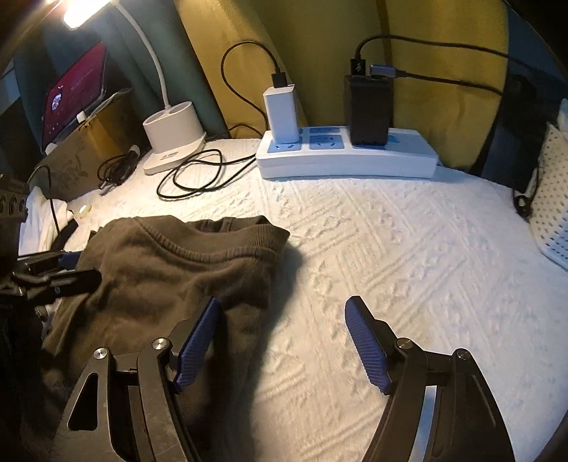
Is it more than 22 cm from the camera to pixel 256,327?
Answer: no
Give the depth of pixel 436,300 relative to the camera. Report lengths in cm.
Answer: Its depth is about 11.4 cm.
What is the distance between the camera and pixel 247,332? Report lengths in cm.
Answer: Looks like 11.5 cm.
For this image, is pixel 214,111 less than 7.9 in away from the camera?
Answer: no
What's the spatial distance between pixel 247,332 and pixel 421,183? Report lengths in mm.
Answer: Roughly 204 mm.
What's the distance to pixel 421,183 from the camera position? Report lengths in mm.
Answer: Pixel 421,183 sits about 182 mm away.
